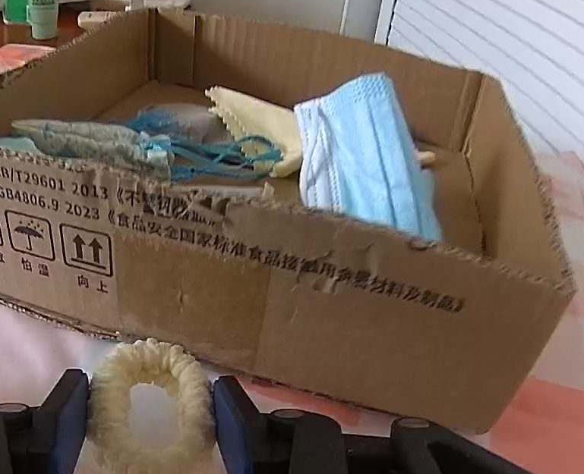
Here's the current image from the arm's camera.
Depth comparison between the spot at pixel 571,327 and the spot at pixel 310,299: which is farther? Answer: The spot at pixel 571,327.
Depth comparison between the spot at pixel 178,120 and the spot at pixel 108,258: which is farther? Answer: The spot at pixel 178,120.
Depth comparison between the spot at pixel 40,70 and the spot at pixel 259,313: which is farther? Answer: The spot at pixel 40,70.
What's the z-distance of the spot at pixel 583,166 from the camera? Answer: Approximately 18.5 inches.
